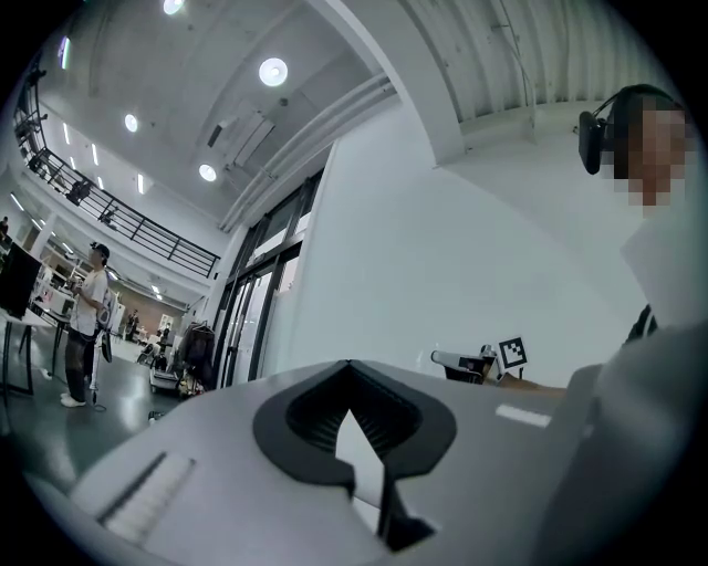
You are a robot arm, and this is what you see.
How much further from the camera does point (266, 231) appear to be than point (374, 194)?
1) 4.46 m
2) 2.26 m
2
Check: point (279, 184) nearer than 6 m to camera?
1) No
2) Yes
2
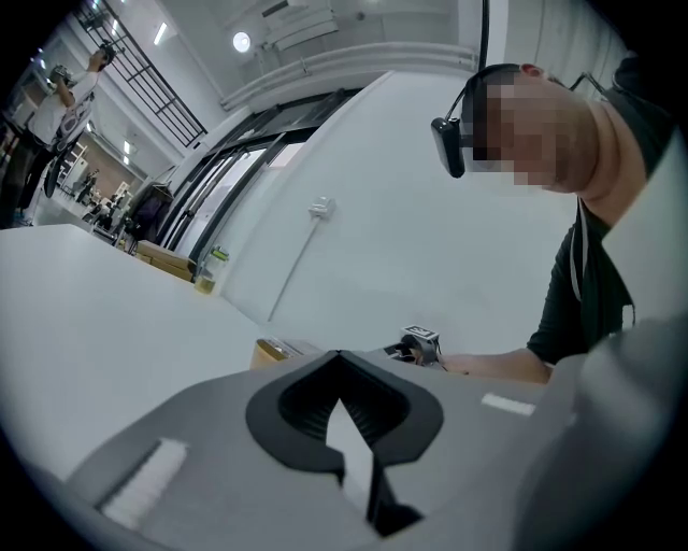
Check: point (433, 200) nearer than 0.31 m to camera?
1) Yes
2) No
2
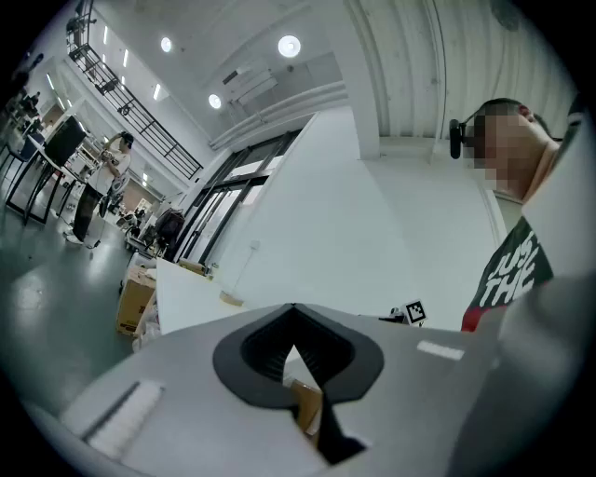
Check: point (389, 131) nearer than 0.7 m to camera?
1) Yes
2) No
2
